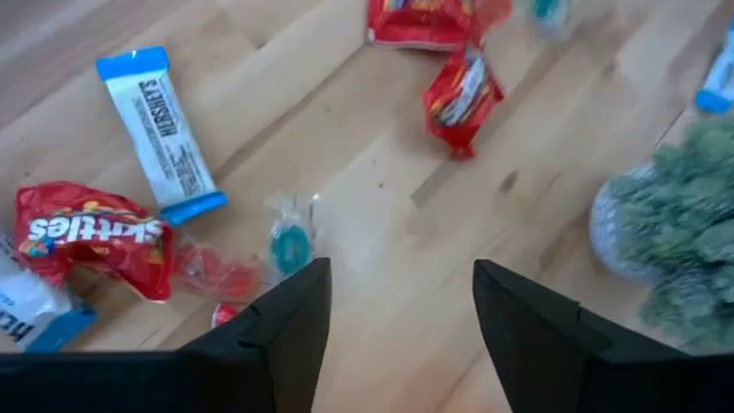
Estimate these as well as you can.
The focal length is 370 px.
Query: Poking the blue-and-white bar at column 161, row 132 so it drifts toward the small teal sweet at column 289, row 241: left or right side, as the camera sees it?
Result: Left.
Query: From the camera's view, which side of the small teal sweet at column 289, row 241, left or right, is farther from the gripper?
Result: Left.
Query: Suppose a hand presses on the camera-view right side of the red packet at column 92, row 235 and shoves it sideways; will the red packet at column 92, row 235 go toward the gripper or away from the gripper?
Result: Away from the gripper.
